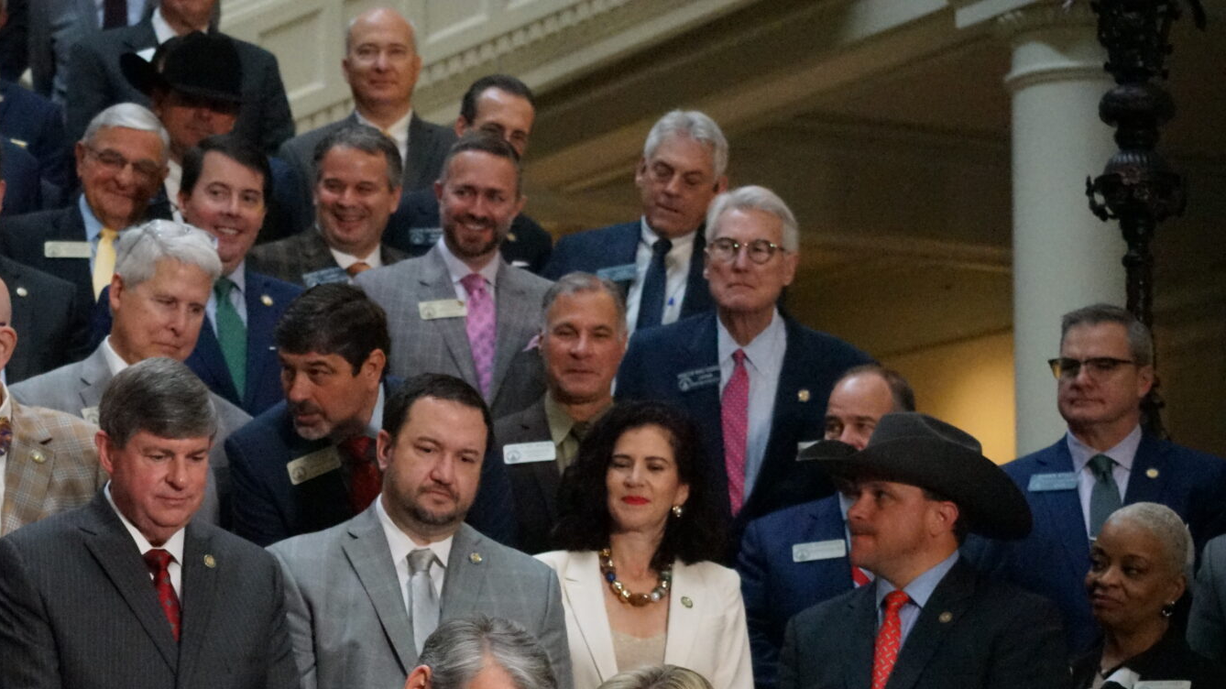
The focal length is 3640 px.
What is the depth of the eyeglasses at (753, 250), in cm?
695.0
